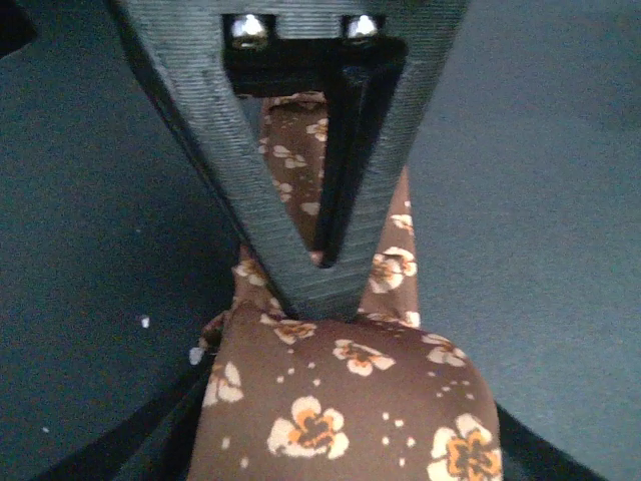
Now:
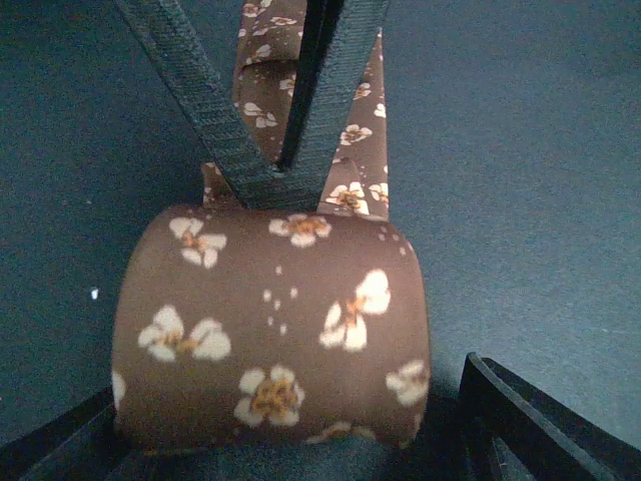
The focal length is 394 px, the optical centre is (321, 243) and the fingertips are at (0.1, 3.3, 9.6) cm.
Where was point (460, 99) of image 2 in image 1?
[473, 149]
